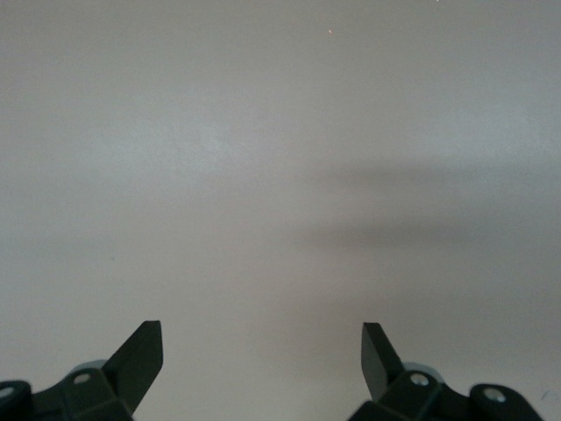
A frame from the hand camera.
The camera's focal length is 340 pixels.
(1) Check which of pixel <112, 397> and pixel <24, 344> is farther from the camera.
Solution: Pixel <24, 344> is more distant.
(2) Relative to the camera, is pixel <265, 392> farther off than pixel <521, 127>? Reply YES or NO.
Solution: YES
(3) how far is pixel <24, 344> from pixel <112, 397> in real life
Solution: The distance is about 26.2 inches.
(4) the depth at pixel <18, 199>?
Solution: Looks like 21.3 inches.
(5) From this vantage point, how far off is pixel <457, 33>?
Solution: Its depth is about 18.3 inches.
